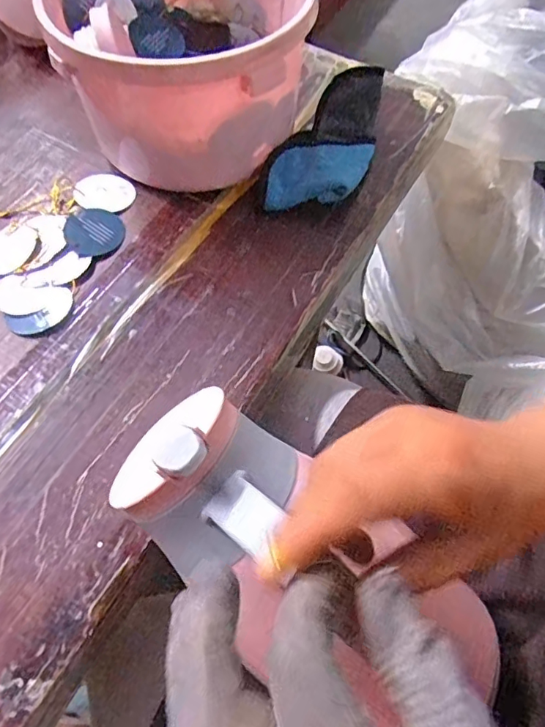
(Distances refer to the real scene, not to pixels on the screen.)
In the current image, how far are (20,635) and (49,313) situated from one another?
232mm

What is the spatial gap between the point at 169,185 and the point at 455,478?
0.393 metres

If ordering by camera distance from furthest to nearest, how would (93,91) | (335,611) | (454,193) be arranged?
(454,193) → (93,91) → (335,611)

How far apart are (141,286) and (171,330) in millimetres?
52

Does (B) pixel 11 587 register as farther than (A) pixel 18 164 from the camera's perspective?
No

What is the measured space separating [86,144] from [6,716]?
46.7cm

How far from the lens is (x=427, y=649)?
6.36 inches

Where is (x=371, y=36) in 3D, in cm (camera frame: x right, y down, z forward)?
(32.8, -109.0, 170.8)

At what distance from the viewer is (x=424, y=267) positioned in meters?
0.704

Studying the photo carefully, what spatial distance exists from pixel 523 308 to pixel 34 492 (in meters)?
0.559

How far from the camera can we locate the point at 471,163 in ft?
2.112

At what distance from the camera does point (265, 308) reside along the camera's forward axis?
419 mm

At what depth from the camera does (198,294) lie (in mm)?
427

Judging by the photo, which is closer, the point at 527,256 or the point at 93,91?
the point at 93,91

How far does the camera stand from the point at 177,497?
25.6 centimetres

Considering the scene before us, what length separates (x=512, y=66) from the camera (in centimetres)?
57.0

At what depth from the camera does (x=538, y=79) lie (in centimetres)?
55.9

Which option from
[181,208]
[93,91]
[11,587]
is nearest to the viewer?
[11,587]

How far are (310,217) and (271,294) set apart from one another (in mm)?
89

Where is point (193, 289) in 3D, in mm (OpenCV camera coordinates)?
(-66, -62, 430)

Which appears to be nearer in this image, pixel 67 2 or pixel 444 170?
pixel 67 2

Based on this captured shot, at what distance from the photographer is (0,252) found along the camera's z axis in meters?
0.438

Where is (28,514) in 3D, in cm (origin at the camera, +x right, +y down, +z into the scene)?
(-16.2, 10.0, 34.0)
